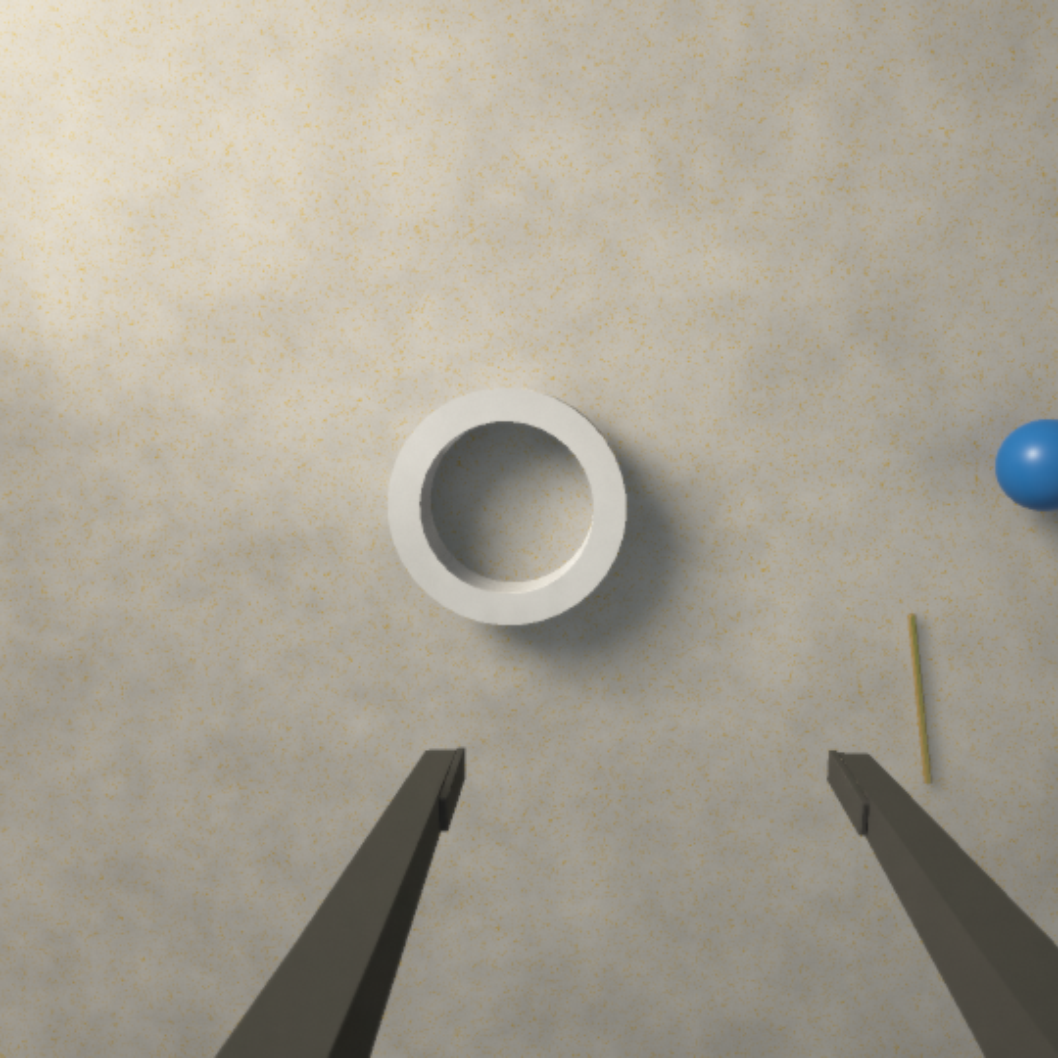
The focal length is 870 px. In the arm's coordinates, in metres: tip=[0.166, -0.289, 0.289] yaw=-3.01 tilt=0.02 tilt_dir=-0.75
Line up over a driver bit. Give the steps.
Driver bit: pixel (919, 698)
Going straight down, the gripper lands at: (621, 540)
Error right in the picture ≈ 0.141 m
Error up in the picture ≈ -0.073 m
Picture right, in the arm's axes = (cos(yaw), sin(yaw)) = (cos(-3.01), sin(-3.01)) = (-0.991, -0.131)
Picture up, in the arm's axes = (-sin(yaw), cos(yaw)) = (0.131, -0.991)
Move = error right × picture right + error up × picture up = 0.141 × (-0.991, -0.131) + (-0.073) × (0.131, -0.991) = (-0.149, 0.054) m
Goal = tip + move = (0.166, -0.289) + (-0.149, 0.054) = (0.017, -0.235) m
Distance to move = √((-0.149)² + 0.054²) = 0.158 m
Already lined up (within 0.02 m)? 0.158 ≥ 0.02, so no
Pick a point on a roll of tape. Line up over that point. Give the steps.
Roll of tape: pixel (455, 575)
Going straight down, the gripper lands at: (621, 540)
Error right in the picture ≈ -0.074 m
Error up in the picture ≈ -0.012 m
Picture right, in the arm's axes = (cos(yaw), sin(yaw)) = (cos(-3.01), sin(-3.01)) = (-0.991, -0.131)
Picture up, in the arm's axes = (-sin(yaw), cos(yaw)) = (0.131, -0.991)
Move = error right × picture right + error up × picture up = -0.074 × (-0.991, -0.131) + (-0.012) × (0.131, -0.991) = (0.072, 0.022) m
Goal = tip + move = (0.166, -0.289) + (0.072, 0.022) = (0.238, -0.267) m
Distance to move = √(0.072² + 0.022²) = 0.075 m
Already lined up (within 0.02 m)? 0.075 ≥ 0.02, so no
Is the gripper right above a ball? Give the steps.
Ball: pixel (1047, 465)
Going straight down, the gripper lands at: (621, 540)
Error right in the picture ≈ 0.173 m
Error up in the picture ≈ 0.040 m
Picture right, in the arm's axes = (cos(yaw), sin(yaw)) = (cos(-3.01), sin(-3.01)) = (-0.991, -0.131)
Picture up, in the arm's axes = (-sin(yaw), cos(yaw)) = (0.131, -0.991)
Move = error right × picture right + error up × picture up = 0.173 × (-0.991, -0.131) + 0.040 × (0.131, -0.991) = (-0.166, -0.062) m
Goal = tip + move = (0.166, -0.289) + (-0.166, -0.062) = (0.000, -0.351) m
Distance to move = √((-0.166)² + (-0.062)²) = 0.177 m
Lined up (within 0.02 m)? 0.177 ≥ 0.02, so no
